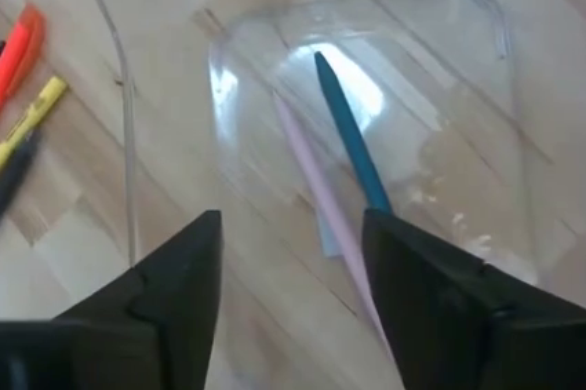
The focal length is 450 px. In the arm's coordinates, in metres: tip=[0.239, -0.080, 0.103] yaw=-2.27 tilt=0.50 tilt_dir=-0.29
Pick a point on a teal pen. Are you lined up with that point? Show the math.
Teal pen: at (352, 132)
Where the gripper would land: (320, 208)
Offset right in the image ≈ 0.016 m
Offset up in the image ≈ 0.037 m
Image right, in the arm's axes = (cos(yaw), sin(yaw)) = (cos(-2.27), sin(-2.27)) = (-0.644, -0.765)
Image up, in the arm's axes = (-sin(yaw), cos(yaw)) = (0.765, -0.644)
Move = offset right × image right + offset up × image up = 0.016 × (-0.644, -0.765) + 0.037 × (0.765, -0.644) = (0.018, -0.036) m
New position = tip + move = (0.239, -0.080) + (0.018, -0.036) = (0.257, -0.116) m
Length of the move = √(0.018² + (-0.036)²) = 0.040 m
Lined up (within 0.02 m)? 0.040 ≥ 0.02, so no
